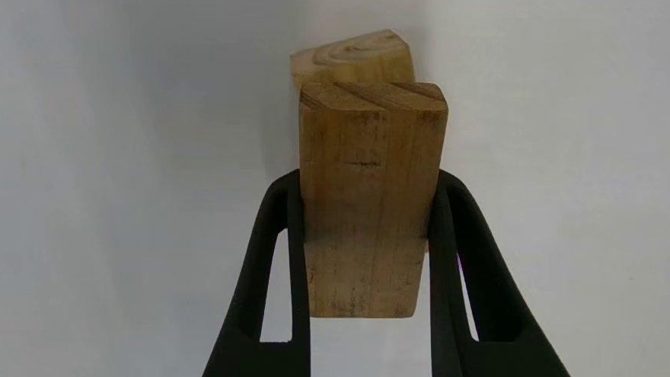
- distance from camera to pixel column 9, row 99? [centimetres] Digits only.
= 21.2
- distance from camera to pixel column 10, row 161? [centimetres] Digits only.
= 22.2
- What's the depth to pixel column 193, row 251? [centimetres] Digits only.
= 25.1
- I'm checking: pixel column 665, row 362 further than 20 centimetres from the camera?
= yes
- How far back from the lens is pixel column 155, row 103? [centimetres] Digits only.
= 22.3
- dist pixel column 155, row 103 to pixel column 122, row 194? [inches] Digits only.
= 1.9
